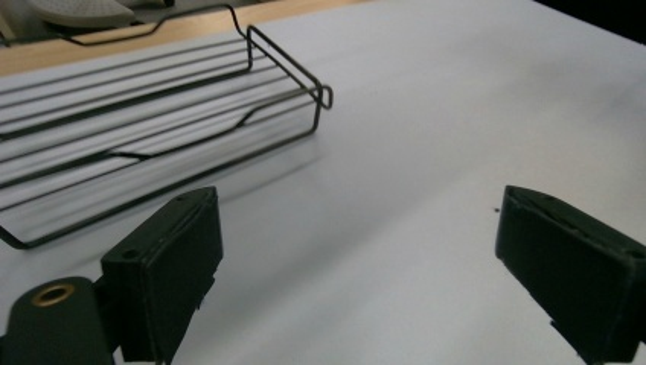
How far is the point at (98, 75) from me, looking through this camera (metres)?
=> about 0.287 m
Estimate the real-world distance between the point at (98, 75) and the point at (425, 154). (Unit: metres)
=> about 0.289 m
What is the distance between the camera and the point at (70, 166) (metres)?
=> about 0.217 m
How far off is the point at (188, 155) from whoever took this picture (metres)?
=> about 0.235 m
Could you work out the distance between the point at (331, 234) and the point at (459, 318) (metres)?
=> about 0.083 m
Measure the straight-line distance from the point at (70, 166) to the point at (188, 155). (Unit: metres)
=> about 0.074 m
How far into the scene is the point at (459, 318), counting from the camera (metres)?
=> about 0.175 m
What depth would a depth sensor at the camera report for the point at (425, 154) (metres)?
=> about 0.260 m
